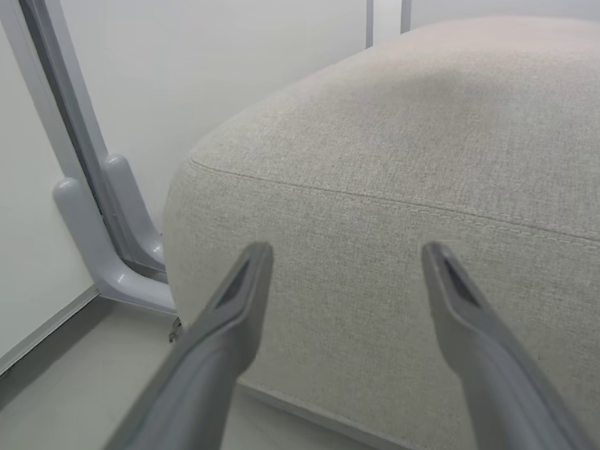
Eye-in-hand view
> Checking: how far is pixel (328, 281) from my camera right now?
The camera is 275mm from pixel (328, 281).
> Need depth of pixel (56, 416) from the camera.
Around 532mm.
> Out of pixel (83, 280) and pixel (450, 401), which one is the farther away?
I'd go with pixel (83, 280).
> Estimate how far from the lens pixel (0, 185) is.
I'd say 488mm.
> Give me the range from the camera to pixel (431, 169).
I'd say 253mm.
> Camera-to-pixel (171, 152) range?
710mm.
